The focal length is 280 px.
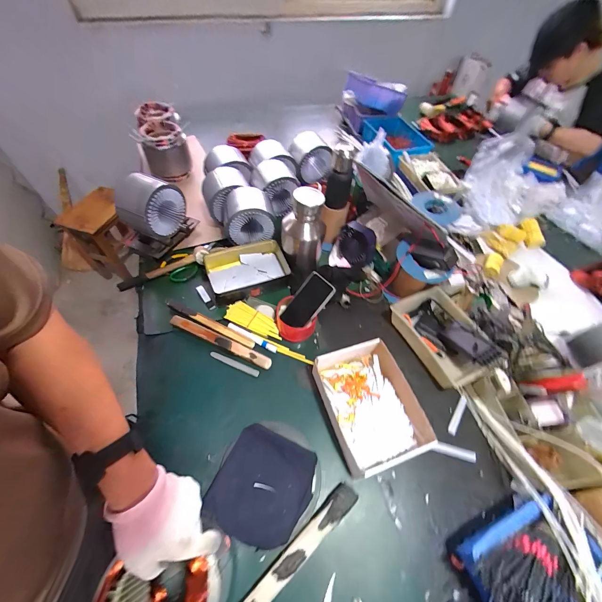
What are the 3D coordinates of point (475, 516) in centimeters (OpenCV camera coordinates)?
(34.3, 42.1, 54.8)

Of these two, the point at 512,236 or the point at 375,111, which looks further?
the point at 375,111

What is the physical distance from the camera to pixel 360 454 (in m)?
0.592

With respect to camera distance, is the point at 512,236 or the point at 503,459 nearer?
the point at 503,459

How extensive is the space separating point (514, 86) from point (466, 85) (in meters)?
0.827

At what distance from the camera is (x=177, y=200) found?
0.816m

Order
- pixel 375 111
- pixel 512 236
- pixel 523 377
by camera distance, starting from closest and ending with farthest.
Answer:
pixel 523 377 < pixel 512 236 < pixel 375 111

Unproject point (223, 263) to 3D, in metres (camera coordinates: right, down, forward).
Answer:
(-0.225, -0.111, 0.818)

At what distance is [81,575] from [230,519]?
26.2 cm

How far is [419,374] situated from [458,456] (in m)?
0.189

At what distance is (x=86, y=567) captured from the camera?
19.43 inches

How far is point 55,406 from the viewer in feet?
1.051

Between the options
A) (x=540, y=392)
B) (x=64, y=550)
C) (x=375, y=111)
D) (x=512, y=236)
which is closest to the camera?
(x=64, y=550)

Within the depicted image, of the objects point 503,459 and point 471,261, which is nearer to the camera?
point 503,459

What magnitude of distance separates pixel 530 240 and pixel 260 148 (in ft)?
3.371

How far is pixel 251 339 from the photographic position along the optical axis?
0.717 metres

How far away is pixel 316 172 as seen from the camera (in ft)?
3.527

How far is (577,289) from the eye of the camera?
89.3cm

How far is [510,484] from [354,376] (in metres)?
0.376

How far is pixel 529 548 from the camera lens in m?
0.449

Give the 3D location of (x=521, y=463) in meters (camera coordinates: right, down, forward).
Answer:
(0.433, 0.319, 0.549)

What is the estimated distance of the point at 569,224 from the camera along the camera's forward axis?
3.505ft

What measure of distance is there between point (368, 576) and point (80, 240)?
196.1cm
